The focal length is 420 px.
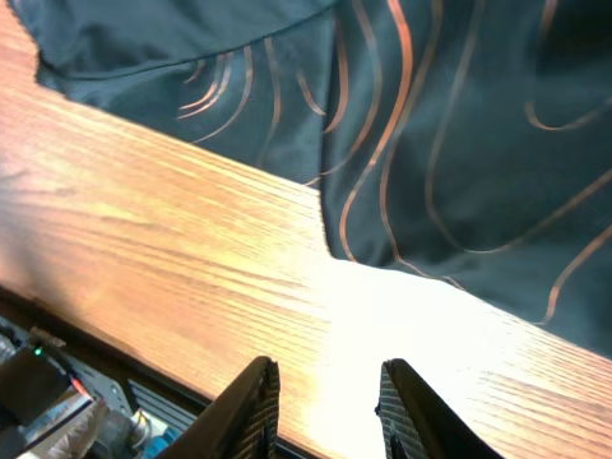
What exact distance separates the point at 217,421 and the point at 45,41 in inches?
8.43

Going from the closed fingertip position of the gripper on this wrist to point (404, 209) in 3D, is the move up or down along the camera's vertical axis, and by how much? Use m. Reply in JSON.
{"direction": "up", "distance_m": 0.042}

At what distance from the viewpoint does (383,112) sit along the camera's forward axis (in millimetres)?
143

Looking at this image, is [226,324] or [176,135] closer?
[176,135]

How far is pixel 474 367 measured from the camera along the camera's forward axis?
20.8 cm

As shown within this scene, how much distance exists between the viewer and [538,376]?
0.627 ft

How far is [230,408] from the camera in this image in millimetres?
68

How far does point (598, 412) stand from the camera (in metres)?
0.19

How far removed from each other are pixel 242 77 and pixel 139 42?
50 millimetres

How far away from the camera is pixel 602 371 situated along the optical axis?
6.80 inches

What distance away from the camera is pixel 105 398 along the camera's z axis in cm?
45.3

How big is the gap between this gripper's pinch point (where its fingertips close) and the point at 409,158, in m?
0.09

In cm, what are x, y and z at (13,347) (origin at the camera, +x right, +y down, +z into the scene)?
(-29.8, 12.0, 43.5)

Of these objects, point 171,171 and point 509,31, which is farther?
point 171,171

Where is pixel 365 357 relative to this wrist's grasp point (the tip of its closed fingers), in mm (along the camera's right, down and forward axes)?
(31, 42, 150)

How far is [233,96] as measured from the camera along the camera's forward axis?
17.7cm

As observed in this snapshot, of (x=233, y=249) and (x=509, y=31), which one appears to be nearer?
(x=509, y=31)

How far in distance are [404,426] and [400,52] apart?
11.0 cm

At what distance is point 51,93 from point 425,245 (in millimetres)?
227

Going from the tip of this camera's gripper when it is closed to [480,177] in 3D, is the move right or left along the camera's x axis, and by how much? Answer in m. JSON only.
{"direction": "right", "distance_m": 0.053}

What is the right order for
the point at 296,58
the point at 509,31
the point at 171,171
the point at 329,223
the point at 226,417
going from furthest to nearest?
the point at 171,171 → the point at 329,223 → the point at 296,58 → the point at 509,31 → the point at 226,417

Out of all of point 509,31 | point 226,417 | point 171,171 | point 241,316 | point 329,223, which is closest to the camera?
point 226,417

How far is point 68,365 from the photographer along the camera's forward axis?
44.1 cm

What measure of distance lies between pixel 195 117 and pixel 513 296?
0.15 metres

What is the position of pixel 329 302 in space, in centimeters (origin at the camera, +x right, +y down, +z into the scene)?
(1.4, 4.1, 23.2)

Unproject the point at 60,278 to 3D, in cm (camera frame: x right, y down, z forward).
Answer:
(-22.6, 4.5, 39.3)

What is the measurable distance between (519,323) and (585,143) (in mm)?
93
